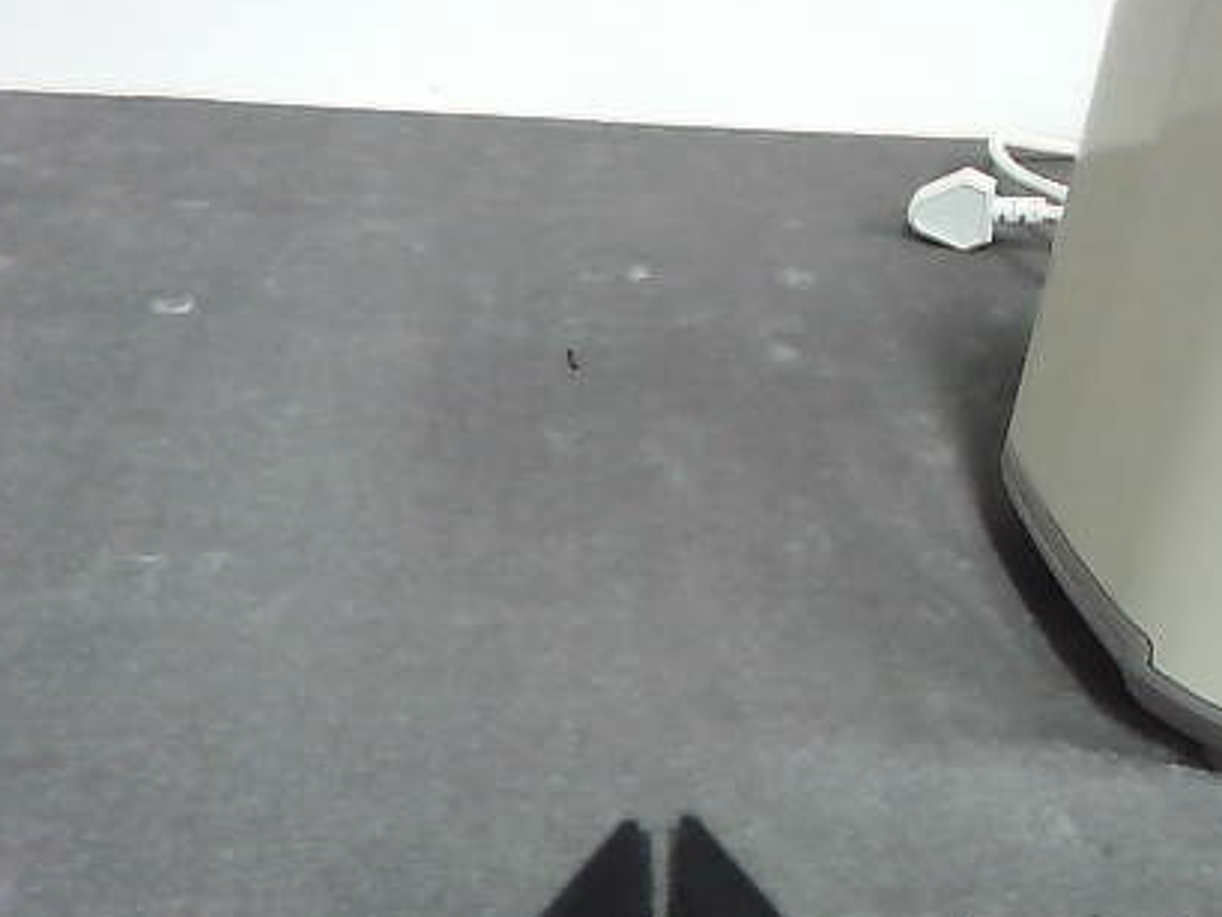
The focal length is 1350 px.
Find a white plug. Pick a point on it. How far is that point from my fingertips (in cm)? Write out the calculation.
Where the fingertips would meet: at (672, 856), depth ≈ 12.3 cm
White plug: at (960, 213), depth ≈ 59.1 cm
Forward = object depth − fingertip depth = 59.1 − 12.3 = 46.8 cm
Right of the fingertips ≈ 12.9 cm
Down from the fingertips ≈ -16.8 cm
Distance = √(forward² + right² + down²) = √(46.8² + 12.9² + (-16.8)²) = 51.4 cm
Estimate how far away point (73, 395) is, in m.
0.428
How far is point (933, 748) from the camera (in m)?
0.320
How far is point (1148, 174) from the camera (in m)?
0.301
